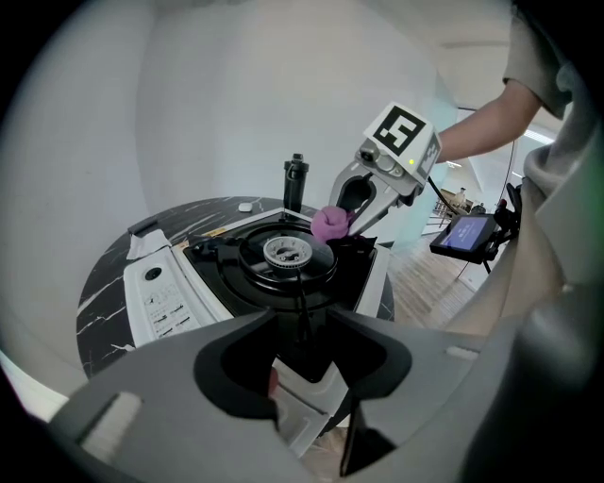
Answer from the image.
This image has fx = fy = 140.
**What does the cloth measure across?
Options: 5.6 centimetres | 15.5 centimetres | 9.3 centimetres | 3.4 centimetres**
5.6 centimetres

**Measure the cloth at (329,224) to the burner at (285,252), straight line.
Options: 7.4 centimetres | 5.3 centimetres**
7.4 centimetres

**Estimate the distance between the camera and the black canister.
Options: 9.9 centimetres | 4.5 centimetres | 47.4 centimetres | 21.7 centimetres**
47.4 centimetres

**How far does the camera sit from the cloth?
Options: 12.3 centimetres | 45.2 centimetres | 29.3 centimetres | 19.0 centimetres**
19.0 centimetres

